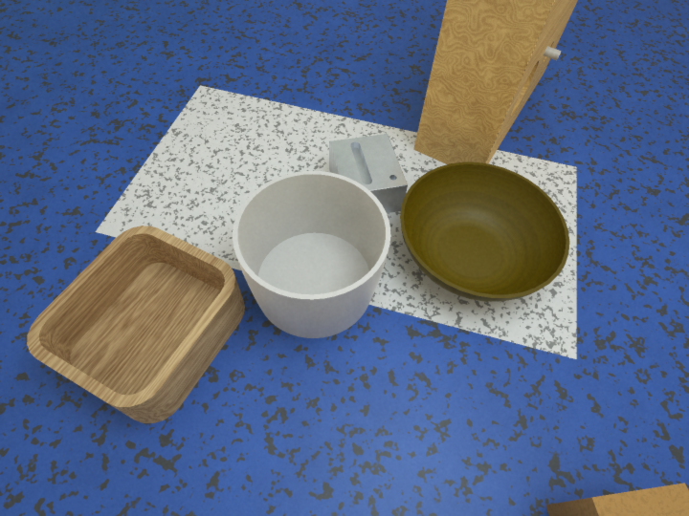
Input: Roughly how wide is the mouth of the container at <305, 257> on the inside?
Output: about 10 cm
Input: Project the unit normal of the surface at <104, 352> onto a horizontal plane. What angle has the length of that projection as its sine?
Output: about 0°
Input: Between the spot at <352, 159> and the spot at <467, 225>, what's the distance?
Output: about 12 cm
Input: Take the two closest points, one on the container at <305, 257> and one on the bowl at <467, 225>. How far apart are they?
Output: about 2 cm
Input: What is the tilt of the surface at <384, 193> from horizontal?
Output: about 89°
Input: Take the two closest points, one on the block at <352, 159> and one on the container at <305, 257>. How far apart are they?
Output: about 2 cm
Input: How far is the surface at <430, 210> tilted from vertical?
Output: about 45°
